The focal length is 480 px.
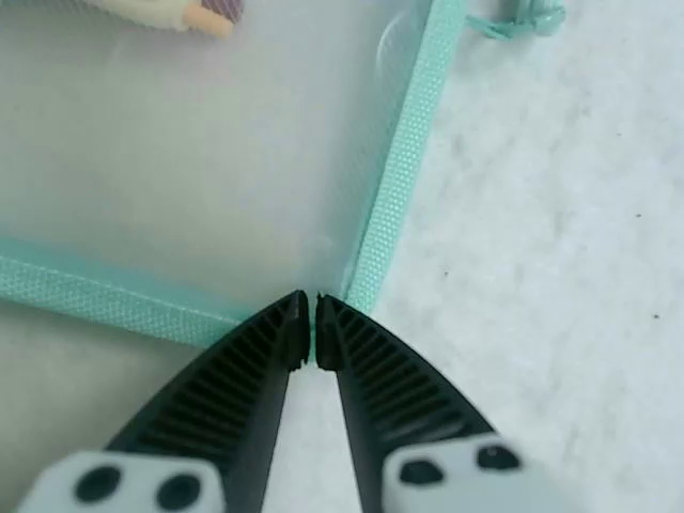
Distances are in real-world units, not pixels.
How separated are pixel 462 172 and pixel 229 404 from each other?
0.095 metres

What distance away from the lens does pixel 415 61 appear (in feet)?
0.491

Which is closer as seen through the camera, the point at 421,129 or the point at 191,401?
the point at 191,401

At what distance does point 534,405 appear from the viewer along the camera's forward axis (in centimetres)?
14.2

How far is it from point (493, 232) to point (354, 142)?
5.0cm

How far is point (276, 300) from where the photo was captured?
141 millimetres

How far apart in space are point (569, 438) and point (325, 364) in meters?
0.077

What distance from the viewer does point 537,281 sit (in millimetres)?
146

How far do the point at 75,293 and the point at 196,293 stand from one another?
3.1 centimetres

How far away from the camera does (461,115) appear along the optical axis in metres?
0.149

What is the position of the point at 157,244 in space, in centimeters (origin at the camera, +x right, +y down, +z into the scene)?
(-5.6, -0.4, 13.9)

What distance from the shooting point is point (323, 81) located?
14.6 cm

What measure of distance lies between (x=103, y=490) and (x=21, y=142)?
108mm

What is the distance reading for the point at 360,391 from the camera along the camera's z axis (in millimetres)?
99

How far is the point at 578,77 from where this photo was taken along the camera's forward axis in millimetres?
154

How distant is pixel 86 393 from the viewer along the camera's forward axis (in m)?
0.133

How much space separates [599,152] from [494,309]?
61 millimetres

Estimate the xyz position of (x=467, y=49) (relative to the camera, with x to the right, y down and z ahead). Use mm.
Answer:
(36, -65, 152)

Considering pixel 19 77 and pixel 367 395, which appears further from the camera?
pixel 19 77

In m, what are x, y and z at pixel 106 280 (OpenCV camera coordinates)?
(-0.069, 0.007, 0.136)
